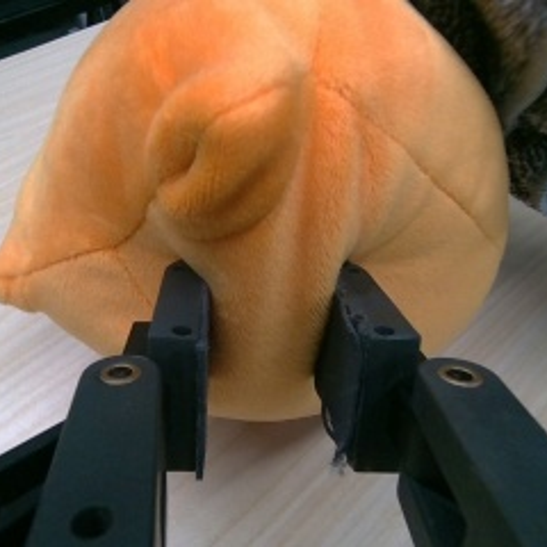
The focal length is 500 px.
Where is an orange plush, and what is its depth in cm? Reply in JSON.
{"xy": [272, 147], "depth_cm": 9.8}
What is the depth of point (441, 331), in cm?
12.9
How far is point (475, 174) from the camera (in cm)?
11.4
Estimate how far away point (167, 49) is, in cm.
8.6
